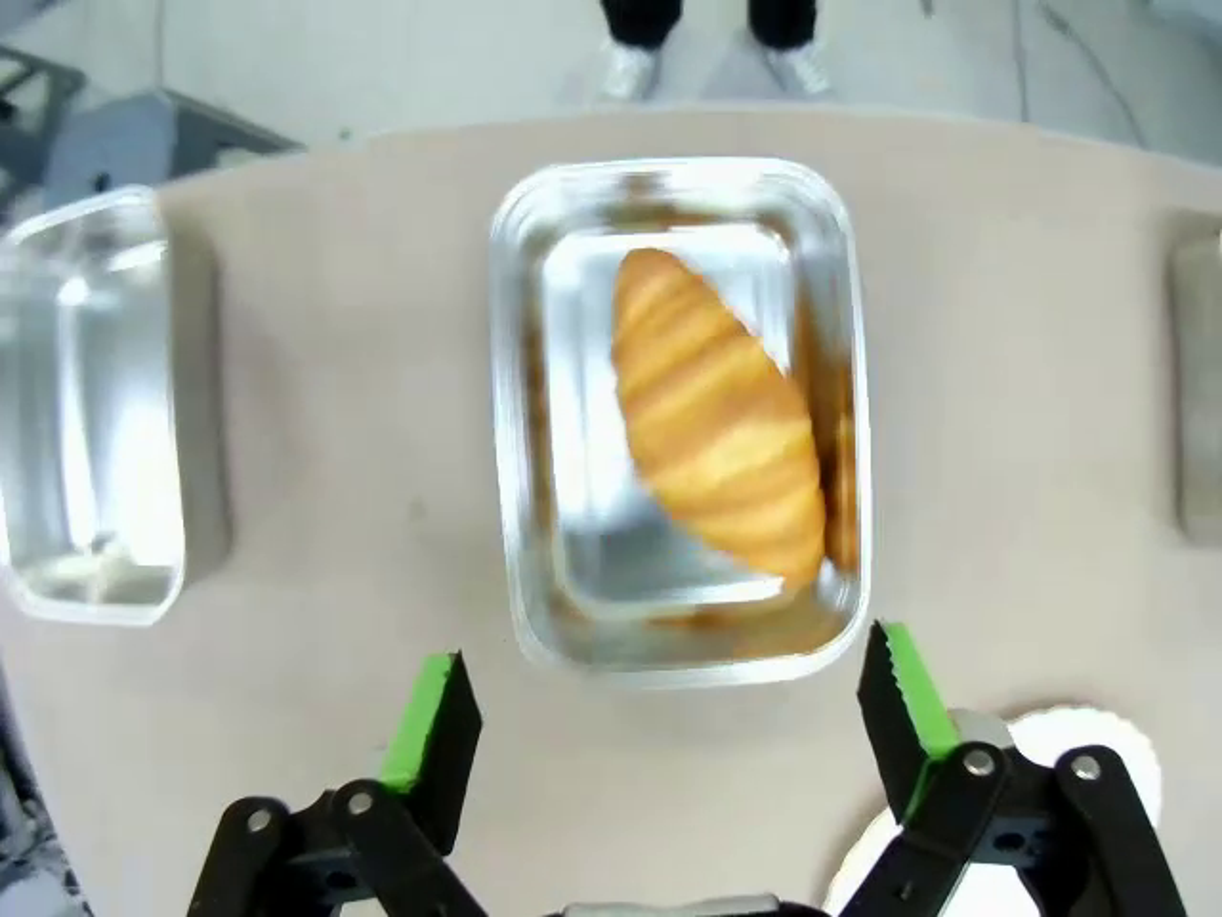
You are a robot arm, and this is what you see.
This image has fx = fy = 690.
Question: Which one is physically more compact, the bread at pixel [715, 419] or the container at pixel [617, 597]?
Answer: bread

Question: In the image, should the bread at pixel [715, 419] move up or down to reach the container at pixel [617, 597]?
Answer: down

